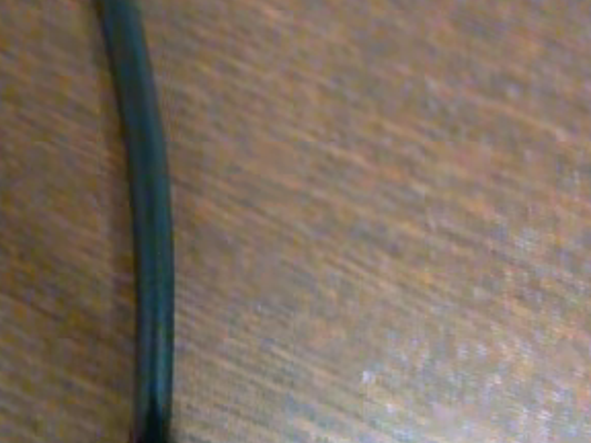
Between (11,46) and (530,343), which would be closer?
(11,46)

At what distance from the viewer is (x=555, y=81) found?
0.358 ft

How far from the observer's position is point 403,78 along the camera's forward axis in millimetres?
103

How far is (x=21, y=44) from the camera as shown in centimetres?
8.9

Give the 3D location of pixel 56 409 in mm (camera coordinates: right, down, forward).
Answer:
(-35, 28, 93)

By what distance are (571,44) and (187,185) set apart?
61mm

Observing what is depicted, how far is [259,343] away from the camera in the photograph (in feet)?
0.327

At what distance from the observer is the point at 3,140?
8.9 cm

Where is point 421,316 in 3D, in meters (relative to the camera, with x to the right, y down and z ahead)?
(0.018, 0.015, 0.106)

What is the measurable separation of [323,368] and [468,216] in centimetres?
3.2

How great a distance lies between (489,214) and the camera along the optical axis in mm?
108

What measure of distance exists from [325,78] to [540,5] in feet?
0.112

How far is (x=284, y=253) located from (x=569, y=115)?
48mm

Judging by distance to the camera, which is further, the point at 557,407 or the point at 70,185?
the point at 557,407

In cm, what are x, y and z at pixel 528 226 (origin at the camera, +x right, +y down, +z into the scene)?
(3.4, 0.1, 10.9)

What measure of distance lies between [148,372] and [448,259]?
0.157 ft

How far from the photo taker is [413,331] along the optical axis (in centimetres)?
10.6

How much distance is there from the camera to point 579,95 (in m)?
0.110

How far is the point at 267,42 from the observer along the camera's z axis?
98mm

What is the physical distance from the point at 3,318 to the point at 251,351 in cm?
3.7
